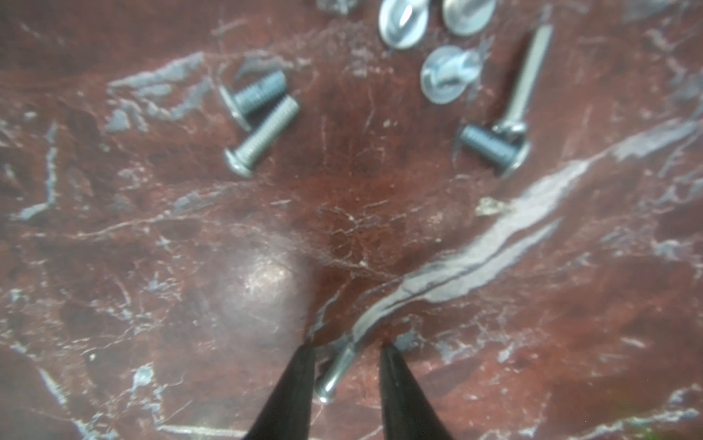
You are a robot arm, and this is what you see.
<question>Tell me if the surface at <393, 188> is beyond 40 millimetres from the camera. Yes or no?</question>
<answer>yes</answer>
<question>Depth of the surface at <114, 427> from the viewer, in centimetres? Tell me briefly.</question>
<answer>The distance between the lens and the surface at <114, 427> is 11.9 centimetres.</answer>
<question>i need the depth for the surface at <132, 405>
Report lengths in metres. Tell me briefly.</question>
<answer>The surface at <132, 405> has a depth from the camera of 0.113 metres.</answer>
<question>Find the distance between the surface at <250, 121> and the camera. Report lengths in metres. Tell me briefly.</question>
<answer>The camera is separated from the surface at <250, 121> by 0.068 metres.</answer>
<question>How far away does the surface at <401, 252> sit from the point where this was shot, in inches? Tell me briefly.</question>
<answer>The distance from the camera to the surface at <401, 252> is 3.2 inches.</answer>
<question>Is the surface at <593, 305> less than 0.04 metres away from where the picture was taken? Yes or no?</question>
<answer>no</answer>
